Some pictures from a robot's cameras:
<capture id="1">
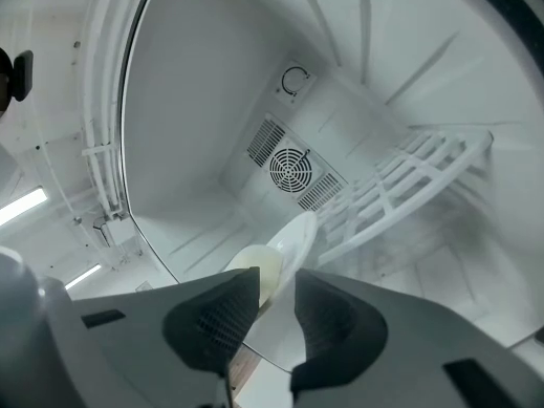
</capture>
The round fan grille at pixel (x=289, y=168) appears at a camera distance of 27 centimeters.
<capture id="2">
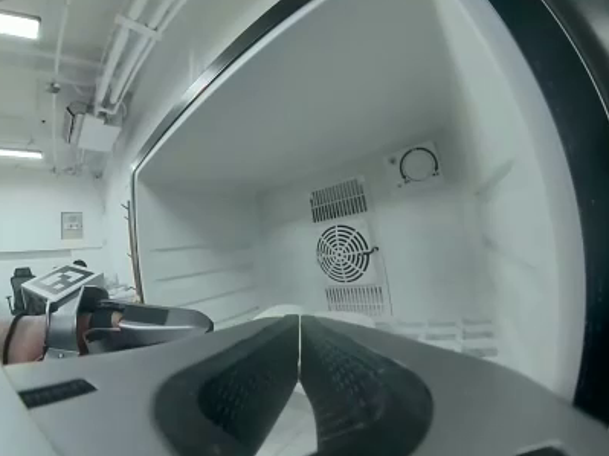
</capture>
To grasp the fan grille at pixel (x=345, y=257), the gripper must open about 8 centimeters.
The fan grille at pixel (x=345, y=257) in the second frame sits 30 centimeters from the camera.
